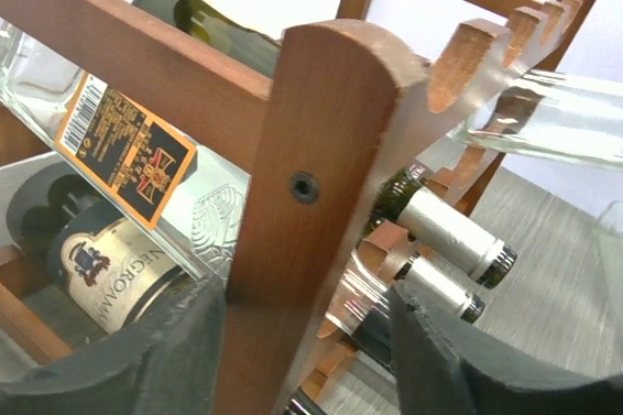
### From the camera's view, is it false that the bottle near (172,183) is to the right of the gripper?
yes

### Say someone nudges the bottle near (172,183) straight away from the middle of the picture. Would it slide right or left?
left

